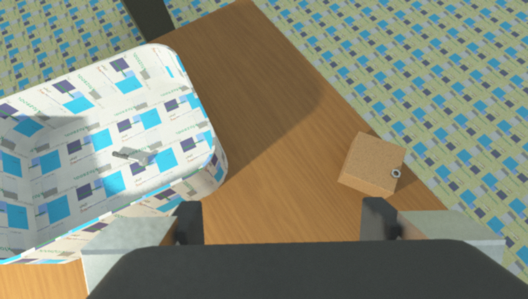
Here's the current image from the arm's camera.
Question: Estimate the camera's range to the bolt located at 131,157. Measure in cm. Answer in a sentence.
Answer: From the lens, the bolt located at 131,157 is about 36.1 cm away.

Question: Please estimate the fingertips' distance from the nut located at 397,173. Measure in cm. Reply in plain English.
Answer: Distance from the fingertips to the nut located at 397,173: 24.0 cm.

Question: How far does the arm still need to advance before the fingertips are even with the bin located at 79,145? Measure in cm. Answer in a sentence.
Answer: Projected onto the approach axis, the distance from the fingertips to the bin located at 79,145 comes to 26.9 cm.

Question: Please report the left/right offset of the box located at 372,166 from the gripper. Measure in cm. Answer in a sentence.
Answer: The left-right offset of the box located at 372,166 with respect to the end effector is 12.7 cm right.

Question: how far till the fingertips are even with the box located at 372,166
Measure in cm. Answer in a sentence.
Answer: The approach-axis offset between the TCP and the box located at 372,166 is 19.0 cm.

